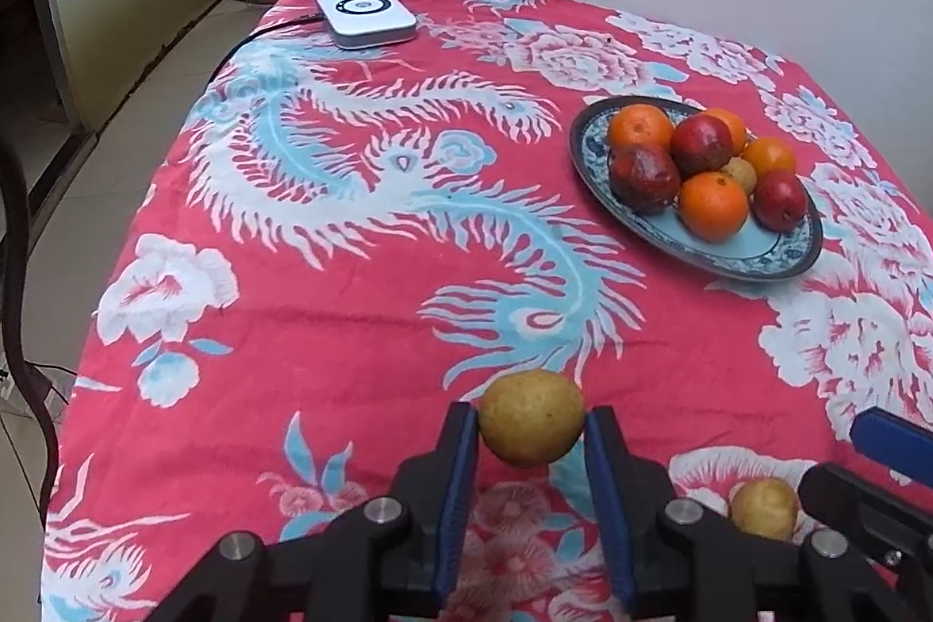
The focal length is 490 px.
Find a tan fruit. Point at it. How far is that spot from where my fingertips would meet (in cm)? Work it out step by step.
Where the fingertips would meet: pixel (524, 420), depth: about 13.1 cm
Tan fruit: pixel (531, 415), depth: about 11.1 cm
Forward = object depth - fingertip depth = 11.1 - 13.1 = -2.0 cm
Right of the fingertips: about 0.2 cm
Down from the fingertips: about -0.6 cm
Straight-line distance = sqrt(forward^2 + right^2 + down^2) = sqrt((-2.0)^2 + 0.2^2 + (-0.6)^2) = 2.1 cm
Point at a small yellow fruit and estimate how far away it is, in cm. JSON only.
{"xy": [765, 508], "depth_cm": 13.1}
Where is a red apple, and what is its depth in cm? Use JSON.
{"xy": [777, 200], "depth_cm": 22.0}
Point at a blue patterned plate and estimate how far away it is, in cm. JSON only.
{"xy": [755, 254], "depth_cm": 22.2}
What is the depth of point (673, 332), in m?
0.189
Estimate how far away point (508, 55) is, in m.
0.309
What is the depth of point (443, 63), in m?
0.286
